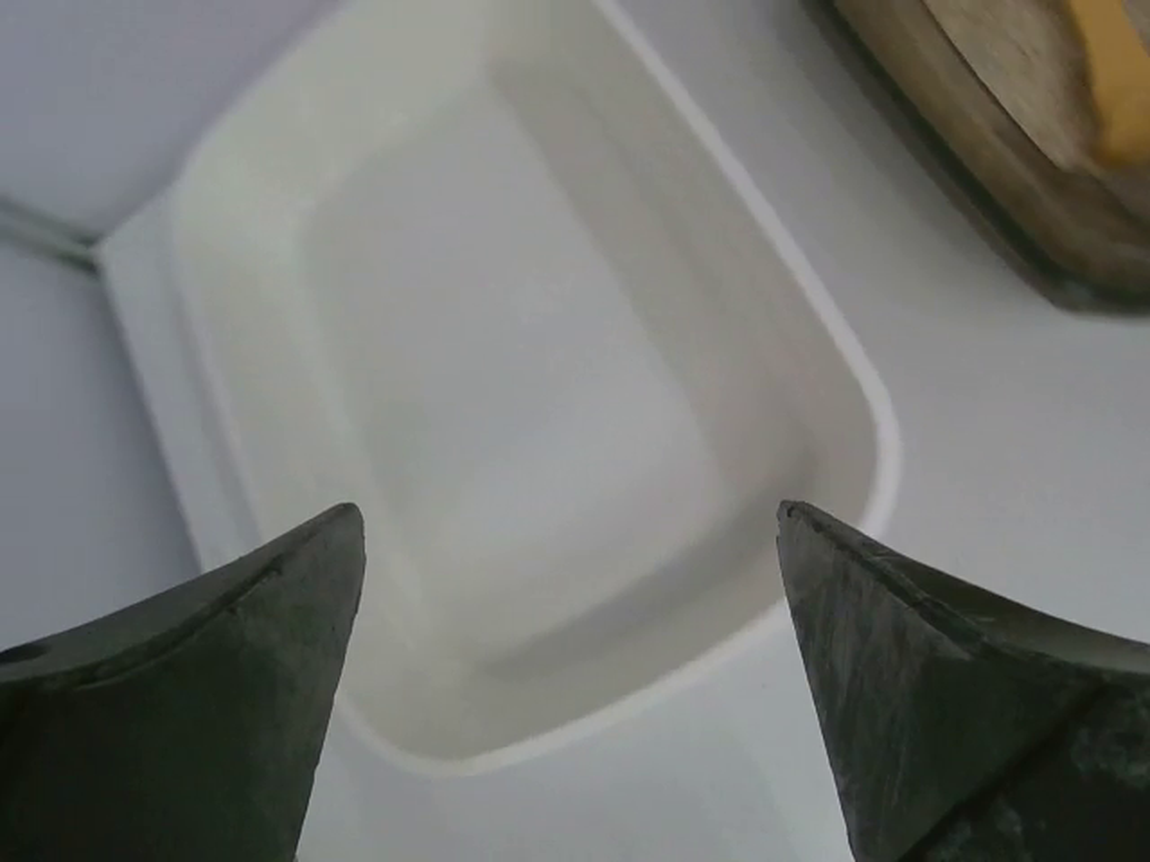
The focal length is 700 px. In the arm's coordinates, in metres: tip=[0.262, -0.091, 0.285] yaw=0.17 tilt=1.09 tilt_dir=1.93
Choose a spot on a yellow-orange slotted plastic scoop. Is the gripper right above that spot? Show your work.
Yellow-orange slotted plastic scoop: pixel (1116, 52)
Where the gripper would land: (733, 545)
Offset right in the picture ≈ 0.203 m
Offset up in the picture ≈ 0.237 m
Picture right, in the arm's axes = (cos(yaw), sin(yaw)) = (cos(0.17), sin(0.17)) = (0.986, 0.169)
Picture up, in the arm's axes = (-sin(yaw), cos(yaw)) = (-0.169, 0.986)
Move = offset right · picture right + offset up · picture up = 0.203 · (0.986, 0.169) + 0.237 · (-0.169, 0.986) = (0.160, 0.268) m
Target = tip + move = (0.262, -0.091) + (0.160, 0.268) = (0.422, 0.177) m
Distance to move = √(0.160² + 0.268²) = 0.312 m
Lined up (within 0.02 m)? 0.312 ≥ 0.02, so no
